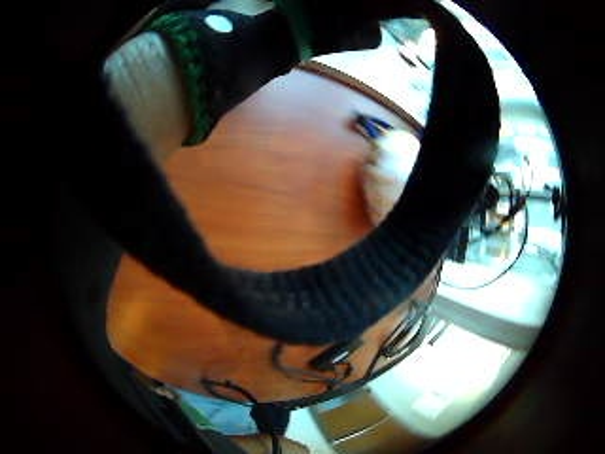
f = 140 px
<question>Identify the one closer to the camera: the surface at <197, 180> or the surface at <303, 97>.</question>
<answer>the surface at <197, 180></answer>
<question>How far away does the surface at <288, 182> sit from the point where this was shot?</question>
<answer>~15.2 centimetres</answer>
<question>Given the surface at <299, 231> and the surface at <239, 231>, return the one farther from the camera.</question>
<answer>the surface at <299, 231></answer>
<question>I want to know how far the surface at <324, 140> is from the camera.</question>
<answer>~16.2 centimetres</answer>
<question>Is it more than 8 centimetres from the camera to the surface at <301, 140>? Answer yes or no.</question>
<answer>yes</answer>
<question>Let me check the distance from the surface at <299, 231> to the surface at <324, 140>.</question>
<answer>~11.5 centimetres</answer>
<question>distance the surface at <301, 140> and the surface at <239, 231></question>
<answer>~12.3 centimetres</answer>
